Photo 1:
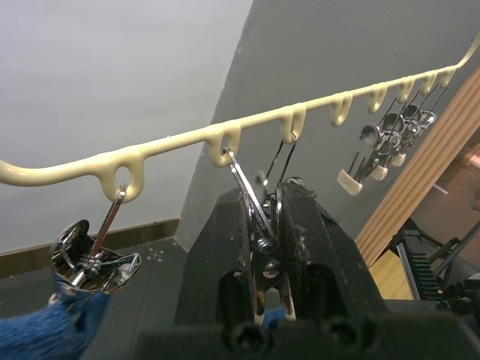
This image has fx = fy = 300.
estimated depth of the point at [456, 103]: 37.9cm
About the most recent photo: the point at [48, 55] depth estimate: 62.0cm
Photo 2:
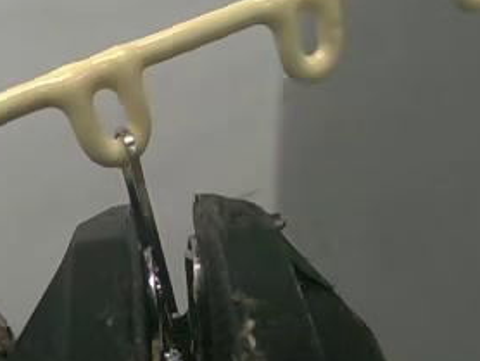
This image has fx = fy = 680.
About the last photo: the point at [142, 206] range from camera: 10.5cm
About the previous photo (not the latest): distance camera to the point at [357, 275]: 6.4cm
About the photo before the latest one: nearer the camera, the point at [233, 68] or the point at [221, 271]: The point at [221, 271]
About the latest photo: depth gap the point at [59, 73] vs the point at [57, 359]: 3.5cm
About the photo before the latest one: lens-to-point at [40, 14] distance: 57.1cm
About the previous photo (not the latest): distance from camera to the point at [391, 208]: 44.8cm
